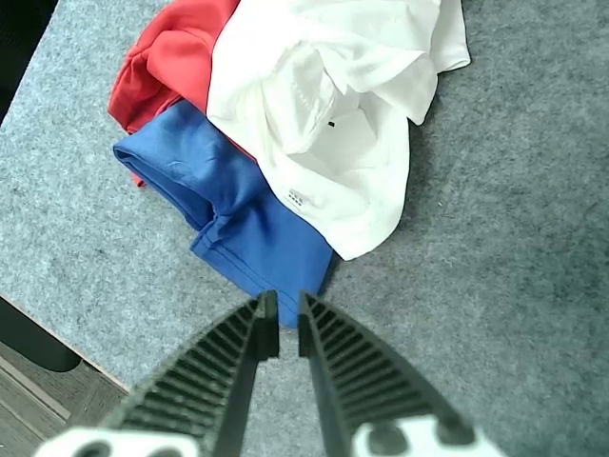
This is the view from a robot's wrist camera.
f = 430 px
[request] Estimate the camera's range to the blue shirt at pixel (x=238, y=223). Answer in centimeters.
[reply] 30.5 centimeters
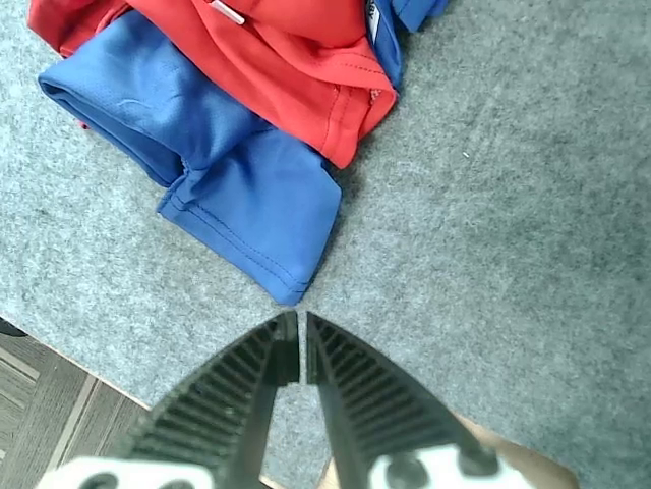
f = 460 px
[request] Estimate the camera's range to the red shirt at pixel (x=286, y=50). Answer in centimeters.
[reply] 21.4 centimeters
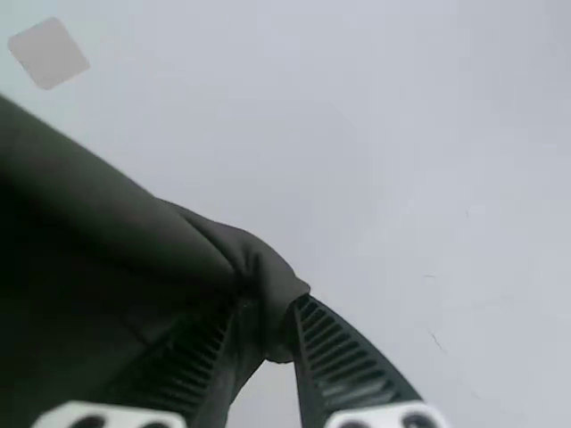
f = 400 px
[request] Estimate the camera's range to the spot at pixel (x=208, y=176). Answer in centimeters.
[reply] 52.8 centimeters
